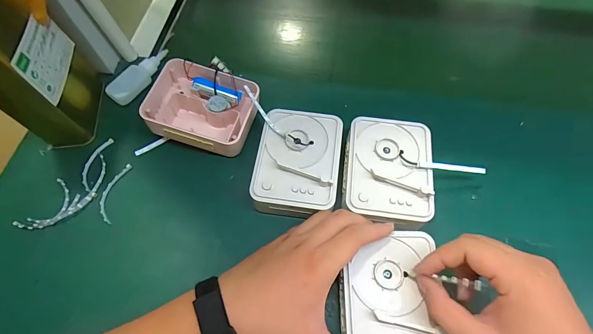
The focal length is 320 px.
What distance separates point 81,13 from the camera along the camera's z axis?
0.395 metres

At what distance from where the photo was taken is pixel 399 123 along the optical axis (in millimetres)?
393

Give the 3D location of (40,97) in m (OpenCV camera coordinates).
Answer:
(-0.285, -0.077, 0.354)

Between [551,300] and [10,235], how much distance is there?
62.4cm

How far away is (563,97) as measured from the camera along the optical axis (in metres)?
0.722

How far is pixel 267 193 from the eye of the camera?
1.160 feet

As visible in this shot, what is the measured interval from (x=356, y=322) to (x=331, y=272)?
0.058 metres

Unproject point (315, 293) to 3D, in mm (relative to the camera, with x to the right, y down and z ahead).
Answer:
(17, 113, 283)

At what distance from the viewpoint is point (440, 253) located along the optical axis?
0.273 meters

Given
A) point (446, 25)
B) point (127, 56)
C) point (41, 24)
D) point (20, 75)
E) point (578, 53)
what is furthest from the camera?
point (446, 25)

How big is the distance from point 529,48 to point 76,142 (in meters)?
0.939

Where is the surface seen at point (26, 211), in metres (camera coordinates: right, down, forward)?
(-0.382, 0.064, 0.449)

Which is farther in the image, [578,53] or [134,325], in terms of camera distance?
[578,53]

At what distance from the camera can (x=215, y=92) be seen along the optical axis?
41.9cm

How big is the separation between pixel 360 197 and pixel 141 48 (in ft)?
1.625

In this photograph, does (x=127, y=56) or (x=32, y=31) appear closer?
(x=32, y=31)

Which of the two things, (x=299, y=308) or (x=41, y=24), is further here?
(x=41, y=24)

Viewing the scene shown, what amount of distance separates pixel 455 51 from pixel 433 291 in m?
0.785

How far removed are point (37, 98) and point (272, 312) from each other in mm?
348

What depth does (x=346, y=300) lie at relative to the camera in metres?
0.308

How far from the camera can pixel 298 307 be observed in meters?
0.277

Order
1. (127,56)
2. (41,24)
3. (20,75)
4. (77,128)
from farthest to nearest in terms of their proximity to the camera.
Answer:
(127,56) > (77,128) > (41,24) > (20,75)

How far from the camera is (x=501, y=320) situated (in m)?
0.234
